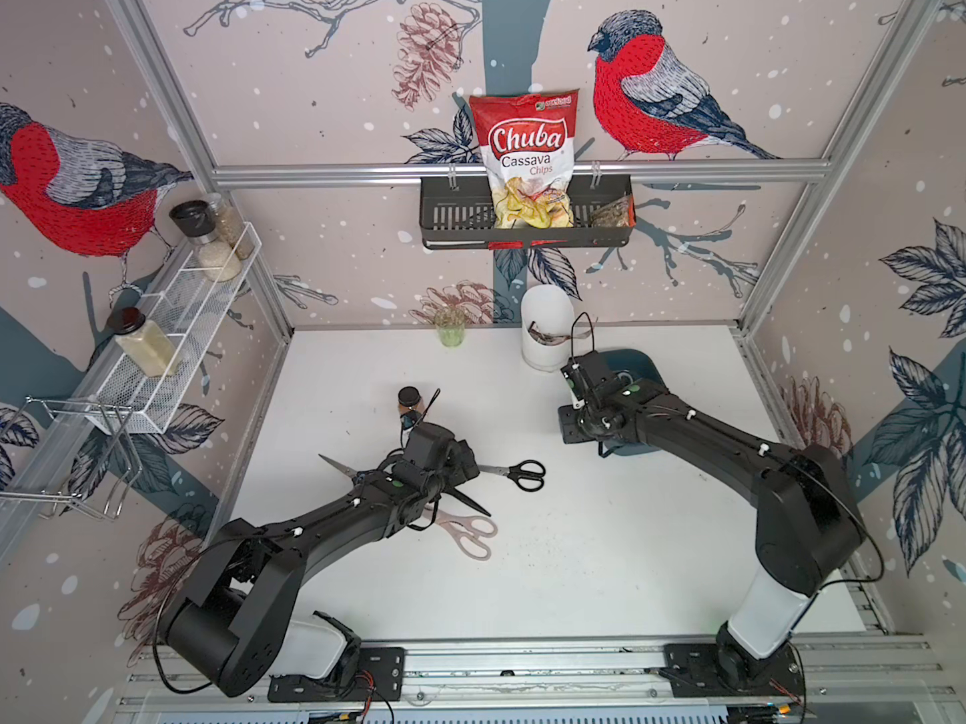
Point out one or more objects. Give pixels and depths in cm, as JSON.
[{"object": "pink kitchen scissors", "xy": [468, 533], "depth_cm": 89.4}, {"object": "black scissors", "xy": [528, 473], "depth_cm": 96.5}, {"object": "yellow spice jar on shelf", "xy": [147, 345], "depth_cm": 67.5}, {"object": "glass jar behind on shelf", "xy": [241, 241], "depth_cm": 88.0}, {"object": "black-lid spice jar on shelf", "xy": [217, 261], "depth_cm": 84.0}, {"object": "green glass cup", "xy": [450, 337], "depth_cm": 114.7}]
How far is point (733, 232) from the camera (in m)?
1.111
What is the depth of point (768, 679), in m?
0.687
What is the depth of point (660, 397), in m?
0.638
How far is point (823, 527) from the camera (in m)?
0.491
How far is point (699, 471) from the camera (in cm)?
58.0
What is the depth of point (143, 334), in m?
0.669
